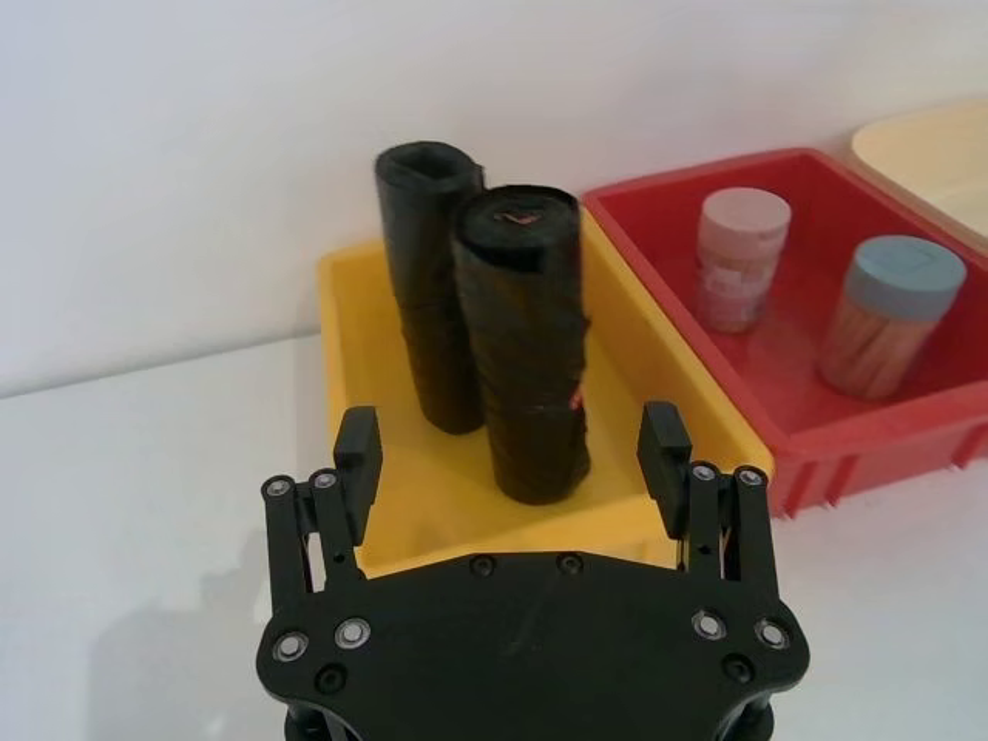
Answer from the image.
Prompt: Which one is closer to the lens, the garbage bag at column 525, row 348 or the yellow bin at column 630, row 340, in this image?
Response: The garbage bag.

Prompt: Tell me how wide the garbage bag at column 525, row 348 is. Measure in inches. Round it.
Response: Roughly 2 in.

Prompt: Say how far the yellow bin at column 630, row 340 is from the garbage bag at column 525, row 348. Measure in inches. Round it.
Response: Roughly 5 in.

